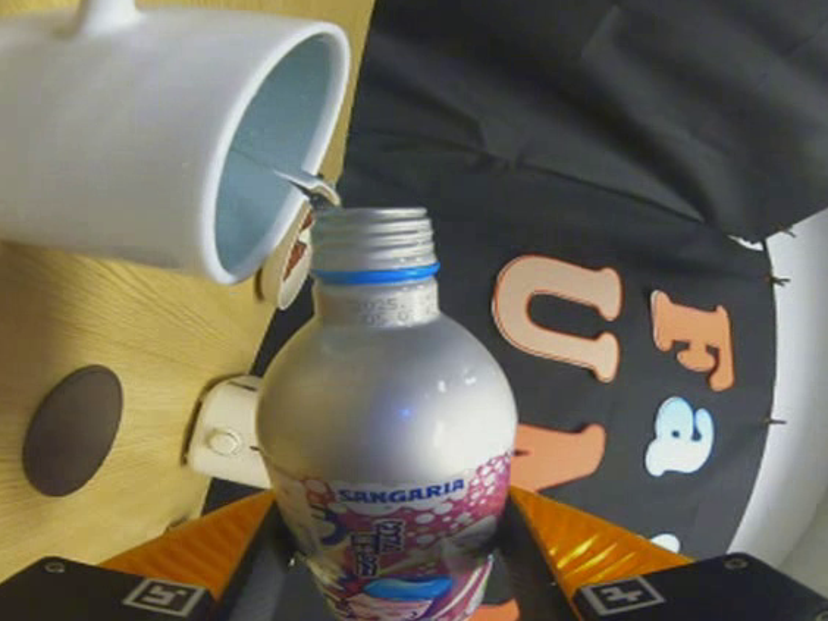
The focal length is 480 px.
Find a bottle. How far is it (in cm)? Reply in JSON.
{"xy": [386, 397], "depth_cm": 9.7}
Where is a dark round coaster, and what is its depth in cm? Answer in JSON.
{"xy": [80, 411], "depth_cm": 20.0}
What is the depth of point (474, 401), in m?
0.102
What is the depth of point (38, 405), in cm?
16.2
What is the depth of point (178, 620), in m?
0.064
